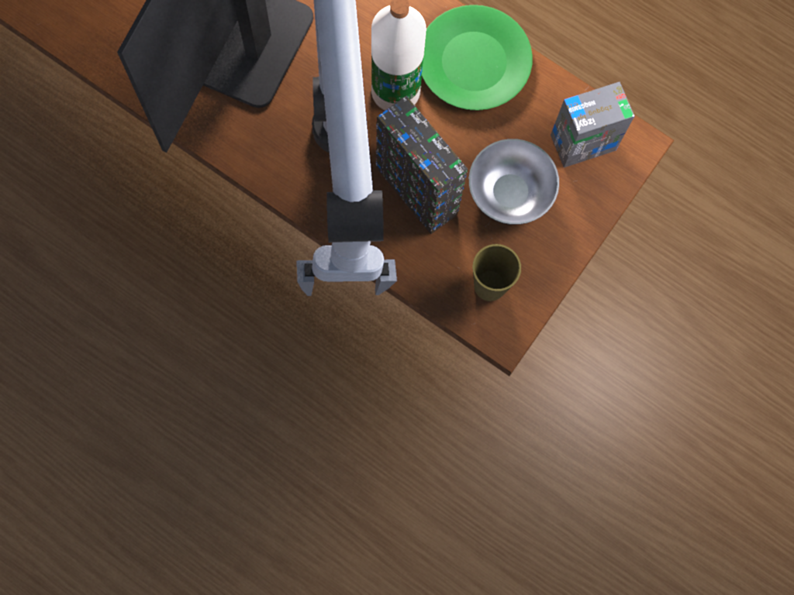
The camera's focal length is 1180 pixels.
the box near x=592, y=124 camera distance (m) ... 1.94
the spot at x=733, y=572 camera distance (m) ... 2.67
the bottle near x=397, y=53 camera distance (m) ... 1.88
